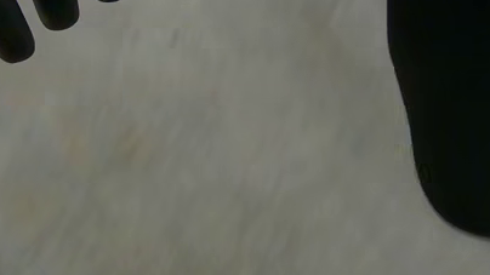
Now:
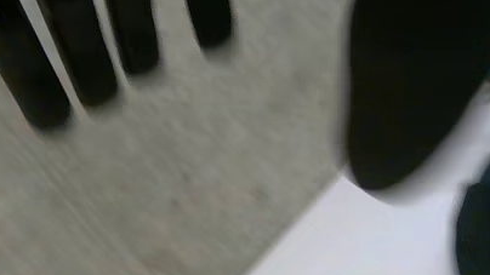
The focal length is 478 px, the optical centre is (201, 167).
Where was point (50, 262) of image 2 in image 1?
[351, 200]
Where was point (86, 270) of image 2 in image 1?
[386, 214]
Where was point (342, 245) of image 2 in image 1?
out of view
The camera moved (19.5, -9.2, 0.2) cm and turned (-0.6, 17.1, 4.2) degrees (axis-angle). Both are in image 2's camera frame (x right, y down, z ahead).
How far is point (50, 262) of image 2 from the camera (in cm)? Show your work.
In image 1: (351, 200)
Lens distortion: small
With the camera's turn undone = (351, 200) rotated by (0.6, -17.1, -4.2) degrees = (205, 188)
Shift in x = 205 - 50 = 155 px
Pixels from centre = 205 - 201 = 4 px
Depth = (focal length × move right - pixels from centre × move ahead) / shift = (478 × 19.5 - 4 × 0.2) / 155 = (9321 - 0.8) / 155 = 9320.2 / 155 = 60.1 cm
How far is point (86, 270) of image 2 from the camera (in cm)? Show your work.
In image 1: (386, 214)
Lens distortion: small
With the camera's turn undone = (386, 214) rotated by (0.6, -17.1, -4.2) degrees = (237, 198)
Shift in x = 237 - 86 = 151 px
Pixels from centre = 237 - 201 = 36 px
Depth = (focal length × move right - pixels from centre × move ahead) / shift = (478 × 19.5 - 36 × 0.2) / 151 = (9321 - 7.2) / 151 = 9313.8 / 151 = 61.7 cm
